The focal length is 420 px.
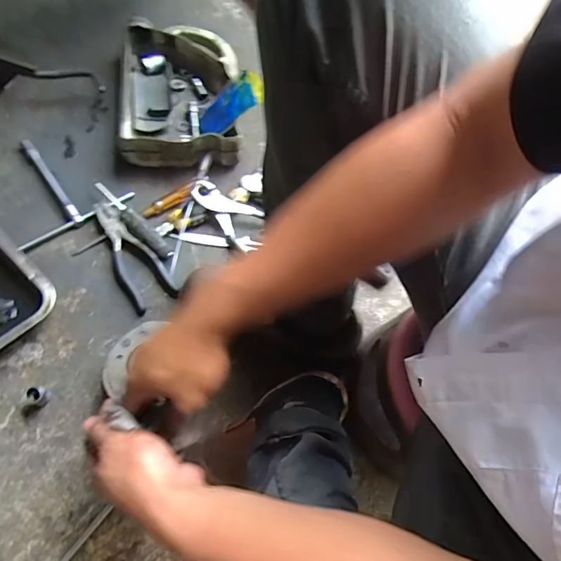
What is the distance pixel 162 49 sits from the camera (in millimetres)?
862

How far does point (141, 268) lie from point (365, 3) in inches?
20.17

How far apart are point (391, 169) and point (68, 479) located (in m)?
0.561

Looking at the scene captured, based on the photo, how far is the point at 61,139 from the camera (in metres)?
0.790

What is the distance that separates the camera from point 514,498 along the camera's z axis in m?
0.233

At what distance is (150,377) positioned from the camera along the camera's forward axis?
1.140 feet

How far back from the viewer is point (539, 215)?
32.7 cm

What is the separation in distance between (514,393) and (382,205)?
0.138 metres

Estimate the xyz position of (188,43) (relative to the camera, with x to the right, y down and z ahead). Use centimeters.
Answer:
(-18.2, -47.0, 83.9)

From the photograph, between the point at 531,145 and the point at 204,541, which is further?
the point at 204,541

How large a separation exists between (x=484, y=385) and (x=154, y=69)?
0.860m

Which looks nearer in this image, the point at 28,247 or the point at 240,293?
the point at 240,293

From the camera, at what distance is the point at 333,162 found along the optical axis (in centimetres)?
30.0

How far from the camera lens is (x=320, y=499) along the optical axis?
397 mm

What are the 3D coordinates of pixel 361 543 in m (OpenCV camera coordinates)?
(0.051, 0.166, 0.267)

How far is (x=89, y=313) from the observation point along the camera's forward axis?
649 mm

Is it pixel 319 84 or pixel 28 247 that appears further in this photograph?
pixel 28 247

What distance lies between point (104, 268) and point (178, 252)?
12.0 centimetres

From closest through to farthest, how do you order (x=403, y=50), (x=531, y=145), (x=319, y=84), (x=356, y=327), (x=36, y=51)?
(x=531, y=145)
(x=403, y=50)
(x=319, y=84)
(x=356, y=327)
(x=36, y=51)

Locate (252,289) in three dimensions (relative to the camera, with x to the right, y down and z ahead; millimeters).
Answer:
(-21, 7, 318)

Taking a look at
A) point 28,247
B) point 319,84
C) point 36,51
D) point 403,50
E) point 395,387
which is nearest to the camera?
point 403,50

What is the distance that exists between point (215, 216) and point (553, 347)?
1.879 feet

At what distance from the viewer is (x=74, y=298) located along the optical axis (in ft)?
2.157
